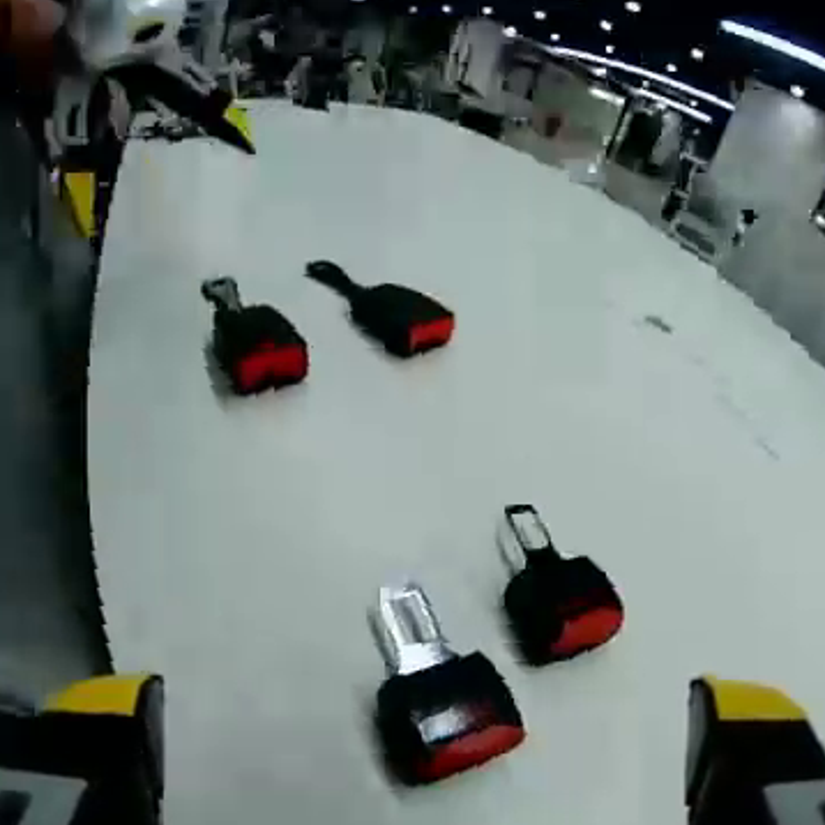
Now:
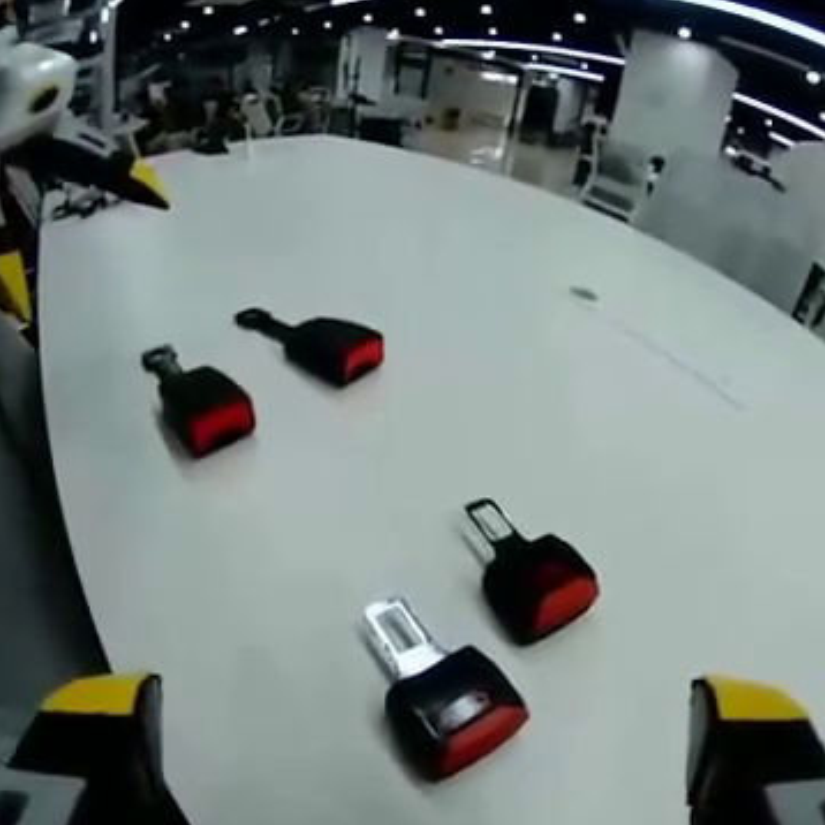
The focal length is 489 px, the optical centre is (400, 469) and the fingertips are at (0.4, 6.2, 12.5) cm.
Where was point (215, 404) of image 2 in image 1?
[269, 345]
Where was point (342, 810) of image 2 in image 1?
[315, 800]
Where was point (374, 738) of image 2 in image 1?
[359, 731]
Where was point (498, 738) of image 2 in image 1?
[490, 753]
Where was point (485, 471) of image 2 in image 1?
[527, 471]
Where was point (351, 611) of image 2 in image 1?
[366, 591]
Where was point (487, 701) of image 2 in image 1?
[485, 715]
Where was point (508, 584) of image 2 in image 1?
[532, 598]
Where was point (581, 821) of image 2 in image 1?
out of view
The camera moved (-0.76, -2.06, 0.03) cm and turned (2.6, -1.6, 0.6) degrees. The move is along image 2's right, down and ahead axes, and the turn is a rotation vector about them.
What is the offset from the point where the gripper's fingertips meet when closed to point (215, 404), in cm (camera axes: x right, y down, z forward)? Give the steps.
In image 1: (269, 345)
Lens distortion: too large to triangulate
Estimated depth ~ 29.2 cm
Right of the camera ~ -11.7 cm
Down from the camera ~ -4.1 cm
From the fingertips = (right, down, depth) - fingertips = (-11.7, -4.1, 29.2) - (0.4, 6.2, 12.5) = (-12.1, -10.3, 16.7) cm
Between the fingers? no
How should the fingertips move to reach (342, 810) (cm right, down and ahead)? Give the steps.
In image 1: (315, 800)
Lens distortion: too large to triangulate
Estimated depth ~ 16.7 cm
Right of the camera ~ -2.4 cm
Down from the camera ~ 14.2 cm
From the fingertips = (right, down, depth) - fingertips = (-2.4, 14.2, 16.7) - (0.4, 6.2, 12.5) = (-2.8, 8.0, 4.2) cm
Between the fingers? no
